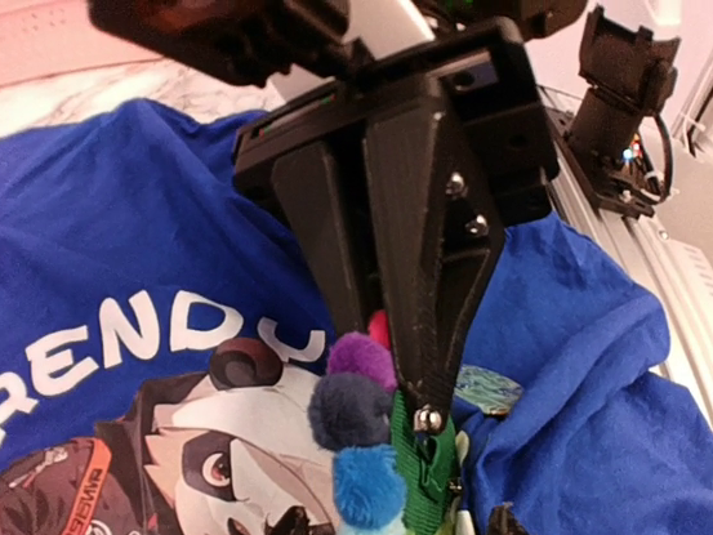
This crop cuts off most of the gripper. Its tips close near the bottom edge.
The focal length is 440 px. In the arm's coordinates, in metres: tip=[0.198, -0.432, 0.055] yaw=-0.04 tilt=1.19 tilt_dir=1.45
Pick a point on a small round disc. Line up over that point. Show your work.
Small round disc: at (488, 389)
Where the gripper would land: (399, 531)
Gap right in the image: about 0.032 m
Gap up in the image: about 0.051 m
Image right, in the arm's axes = (cos(yaw), sin(yaw)) = (cos(-0.04), sin(-0.04)) = (0.999, -0.040)
Image up, in the arm's axes = (-sin(yaw), cos(yaw)) = (0.040, 0.999)
Move = gap right * image right + gap up * image up = 0.032 * (0.999, -0.040) + 0.051 * (0.040, 0.999) = (0.034, 0.050) m
Target = tip + move = (0.198, -0.432) + (0.034, 0.050) = (0.232, -0.382) m
Distance to move = sqrt(0.034^2 + 0.050^2) = 0.060 m
Already lined up (within 0.02 m)? 0.060 >= 0.02, so no
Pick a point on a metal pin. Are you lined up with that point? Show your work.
Metal pin: at (429, 418)
Where the gripper would land: (399, 531)
Gap right in the image: about 0.003 m
Gap up in the image: about 0.022 m
Image right, in the arm's axes = (cos(yaw), sin(yaw)) = (cos(-0.04), sin(-0.04)) = (0.999, -0.040)
Image up, in the arm's axes = (-sin(yaw), cos(yaw)) = (0.040, 0.999)
Move = gap right * image right + gap up * image up = 0.003 * (0.999, -0.040) + 0.022 * (0.040, 0.999) = (0.004, 0.022) m
Target = tip + move = (0.198, -0.432) + (0.004, 0.022) = (0.202, -0.410) m
Distance to move = sqrt(0.004^2 + 0.022^2) = 0.022 m
Lined up (within 0.02 m)? 0.022 >= 0.02, so no
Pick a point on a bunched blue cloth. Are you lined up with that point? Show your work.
Bunched blue cloth: at (609, 438)
Where the gripper would land: (399, 531)
Gap right in the image: about 0.095 m
Gap up in the image: about 0.046 m
Image right, in the arm's axes = (cos(yaw), sin(yaw)) = (cos(-0.04), sin(-0.04)) = (0.999, -0.040)
Image up, in the arm's axes = (-sin(yaw), cos(yaw)) = (0.040, 0.999)
Move = gap right * image right + gap up * image up = 0.095 * (0.999, -0.040) + 0.046 * (0.040, 0.999) = (0.097, 0.042) m
Target = tip + move = (0.198, -0.432) + (0.097, 0.042) = (0.295, -0.390) m
Distance to move = sqrt(0.097^2 + 0.042^2) = 0.106 m
Lined up (within 0.02 m)? 0.106 >= 0.02, so no
